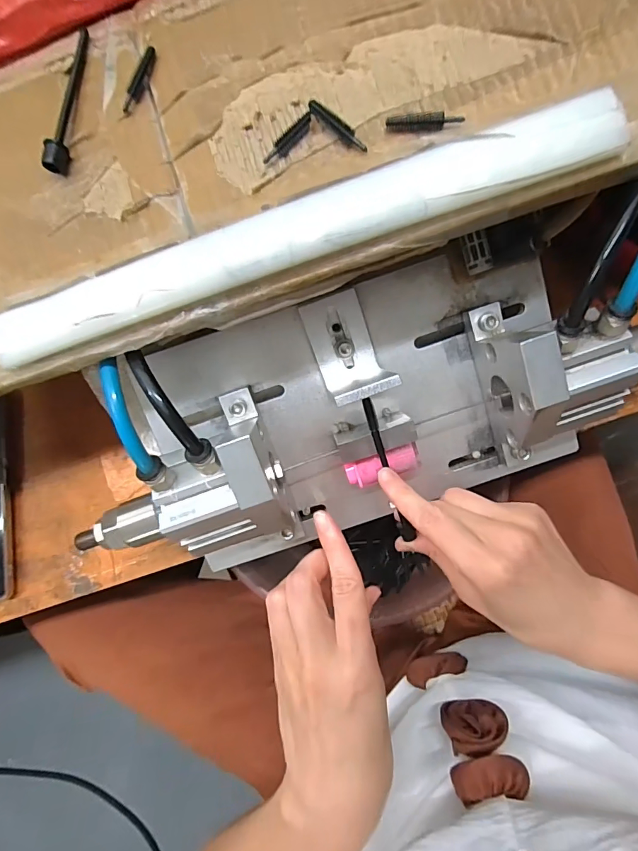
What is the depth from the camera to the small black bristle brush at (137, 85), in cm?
21.1
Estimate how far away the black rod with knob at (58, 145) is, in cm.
21.1
